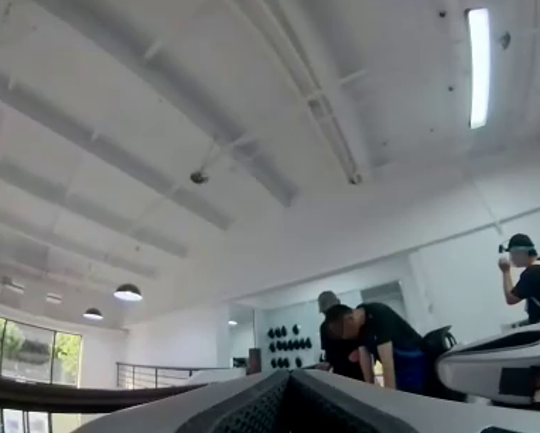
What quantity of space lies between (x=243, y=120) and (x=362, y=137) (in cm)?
145.3

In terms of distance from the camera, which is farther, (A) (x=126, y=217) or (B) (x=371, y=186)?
(A) (x=126, y=217)

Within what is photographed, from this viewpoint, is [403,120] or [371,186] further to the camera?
[371,186]

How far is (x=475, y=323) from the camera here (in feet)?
4.73

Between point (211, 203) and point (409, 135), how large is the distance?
3.11m

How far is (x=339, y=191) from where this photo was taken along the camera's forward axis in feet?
10.23

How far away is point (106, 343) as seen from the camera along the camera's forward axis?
404.1 cm

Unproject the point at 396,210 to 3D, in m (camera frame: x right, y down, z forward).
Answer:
(1.601, -0.133, 2.497)

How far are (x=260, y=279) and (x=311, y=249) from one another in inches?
37.02

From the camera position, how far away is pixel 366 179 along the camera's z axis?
9.669 ft

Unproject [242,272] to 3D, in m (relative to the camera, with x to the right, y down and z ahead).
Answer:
(-0.472, 0.928, 3.489)

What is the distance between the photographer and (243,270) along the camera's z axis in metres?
3.48

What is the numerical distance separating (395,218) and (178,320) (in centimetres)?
437.4

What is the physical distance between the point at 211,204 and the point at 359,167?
241.7 cm

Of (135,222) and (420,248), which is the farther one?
(135,222)

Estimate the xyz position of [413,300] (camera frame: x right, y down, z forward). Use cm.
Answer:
(249.3, 136.2, 302.5)

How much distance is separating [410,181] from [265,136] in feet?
6.48

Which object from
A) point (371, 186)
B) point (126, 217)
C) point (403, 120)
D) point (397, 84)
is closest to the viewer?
point (397, 84)

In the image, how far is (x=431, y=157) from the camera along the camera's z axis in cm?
253.9

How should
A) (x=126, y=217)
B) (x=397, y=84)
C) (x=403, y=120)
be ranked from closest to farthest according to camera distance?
(x=397, y=84) → (x=403, y=120) → (x=126, y=217)

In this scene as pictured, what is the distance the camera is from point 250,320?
4451 millimetres

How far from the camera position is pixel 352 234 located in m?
2.69

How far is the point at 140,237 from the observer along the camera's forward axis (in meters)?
3.81
